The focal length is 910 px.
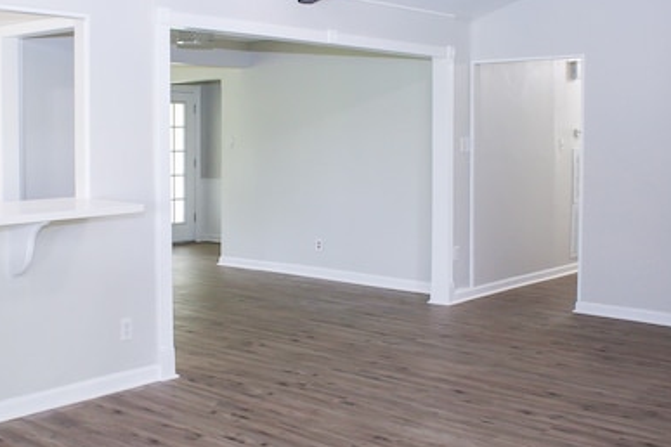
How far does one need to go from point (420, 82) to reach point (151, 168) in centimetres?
333

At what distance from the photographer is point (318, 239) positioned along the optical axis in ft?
27.1

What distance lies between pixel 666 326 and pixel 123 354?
3.76 metres

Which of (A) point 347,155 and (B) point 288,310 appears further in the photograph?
(A) point 347,155

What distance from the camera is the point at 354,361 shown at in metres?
5.30

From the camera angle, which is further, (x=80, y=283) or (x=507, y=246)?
(x=507, y=246)

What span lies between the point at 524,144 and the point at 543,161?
1.17 ft

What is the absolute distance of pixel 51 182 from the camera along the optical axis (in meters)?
5.50

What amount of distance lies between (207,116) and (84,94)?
22.2ft

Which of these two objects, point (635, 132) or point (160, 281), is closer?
point (160, 281)

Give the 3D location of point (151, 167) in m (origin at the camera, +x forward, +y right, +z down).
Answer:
(4.68, -0.95, -0.29)

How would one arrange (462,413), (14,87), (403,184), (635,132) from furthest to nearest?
1. (403,184)
2. (635,132)
3. (14,87)
4. (462,413)

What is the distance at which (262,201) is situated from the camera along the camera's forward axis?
28.4 feet

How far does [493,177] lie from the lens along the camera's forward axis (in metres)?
7.40

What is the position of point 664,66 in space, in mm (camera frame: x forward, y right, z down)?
(6299, 2240, -1067)

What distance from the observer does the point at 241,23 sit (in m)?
5.10

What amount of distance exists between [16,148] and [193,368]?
1672 millimetres

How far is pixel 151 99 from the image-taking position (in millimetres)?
4644

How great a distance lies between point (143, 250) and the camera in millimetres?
4662

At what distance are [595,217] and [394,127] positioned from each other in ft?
6.12

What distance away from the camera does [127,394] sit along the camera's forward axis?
4532 millimetres

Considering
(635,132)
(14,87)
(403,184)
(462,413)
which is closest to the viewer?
(462,413)

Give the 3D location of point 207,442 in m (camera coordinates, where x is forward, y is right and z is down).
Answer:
(3.85, -0.55, 0.94)
